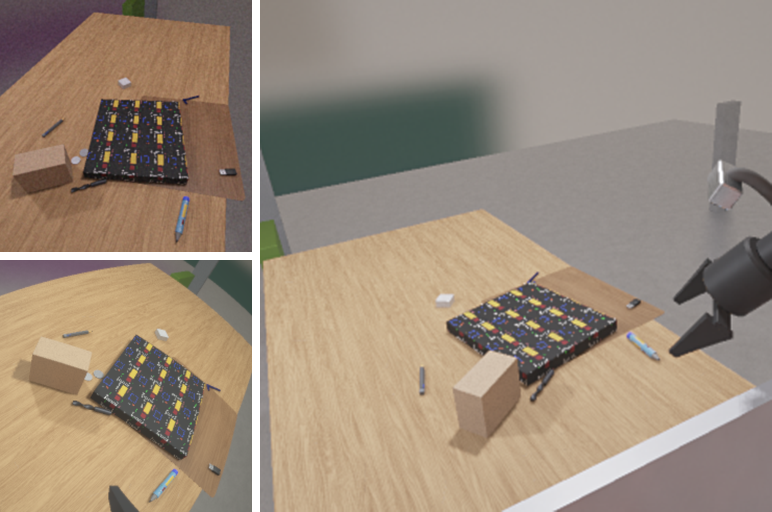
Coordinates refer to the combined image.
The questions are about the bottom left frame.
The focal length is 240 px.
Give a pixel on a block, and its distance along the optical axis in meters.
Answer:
(161, 334), 0.709 meters

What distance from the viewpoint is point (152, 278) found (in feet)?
3.390

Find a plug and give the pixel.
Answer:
(215, 469)

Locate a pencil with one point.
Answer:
[76, 334]

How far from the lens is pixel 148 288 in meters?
0.931

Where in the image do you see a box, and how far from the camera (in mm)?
[60, 365], 404 mm

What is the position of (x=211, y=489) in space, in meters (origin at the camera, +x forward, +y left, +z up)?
(0.476, -0.205, -0.220)

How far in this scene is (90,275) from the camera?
2.680 ft

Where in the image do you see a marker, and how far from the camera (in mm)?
[164,485], 415 mm

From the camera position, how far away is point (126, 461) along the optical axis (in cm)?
42.6

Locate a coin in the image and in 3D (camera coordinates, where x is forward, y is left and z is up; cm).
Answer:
(98, 374), at (52.2, 6.1, 2.7)

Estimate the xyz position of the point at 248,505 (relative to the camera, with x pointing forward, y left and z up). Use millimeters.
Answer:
(1402, -934, -783)

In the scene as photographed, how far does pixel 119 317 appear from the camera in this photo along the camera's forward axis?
2.295 feet

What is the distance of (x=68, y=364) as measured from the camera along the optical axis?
40.2 cm

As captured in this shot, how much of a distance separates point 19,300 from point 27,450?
0.438 m

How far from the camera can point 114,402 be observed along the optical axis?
0.463 metres

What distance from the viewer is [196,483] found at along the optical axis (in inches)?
18.38
